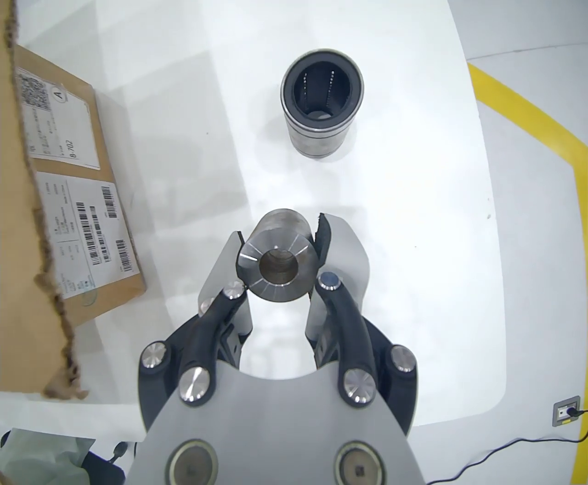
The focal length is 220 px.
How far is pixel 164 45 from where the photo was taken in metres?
0.21

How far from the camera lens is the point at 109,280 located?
19.6 cm

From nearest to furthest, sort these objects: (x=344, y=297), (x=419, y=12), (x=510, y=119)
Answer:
(x=344, y=297), (x=419, y=12), (x=510, y=119)

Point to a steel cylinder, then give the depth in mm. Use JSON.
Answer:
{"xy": [278, 261], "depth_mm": 100}

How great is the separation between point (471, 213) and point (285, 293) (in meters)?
0.20

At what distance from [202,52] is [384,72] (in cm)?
17.5

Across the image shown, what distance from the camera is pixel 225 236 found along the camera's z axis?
222 millimetres

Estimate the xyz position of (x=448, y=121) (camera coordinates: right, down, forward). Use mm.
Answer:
(146, -100, 181)

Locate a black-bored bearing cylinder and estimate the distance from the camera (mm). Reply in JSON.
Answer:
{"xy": [322, 109], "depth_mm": 193}

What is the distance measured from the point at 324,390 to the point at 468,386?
258 mm

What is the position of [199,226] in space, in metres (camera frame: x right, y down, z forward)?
(-0.087, -0.008, 0.225)

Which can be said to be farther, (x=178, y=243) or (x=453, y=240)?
(x=178, y=243)

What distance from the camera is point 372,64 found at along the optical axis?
7.29 inches

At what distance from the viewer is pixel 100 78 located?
8.73 inches

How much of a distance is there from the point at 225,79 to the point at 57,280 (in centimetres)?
22.2

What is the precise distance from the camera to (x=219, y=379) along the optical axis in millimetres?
61

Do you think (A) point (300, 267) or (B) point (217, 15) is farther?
(B) point (217, 15)

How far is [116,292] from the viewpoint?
20.1cm

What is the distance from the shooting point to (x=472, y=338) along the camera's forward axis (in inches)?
7.80
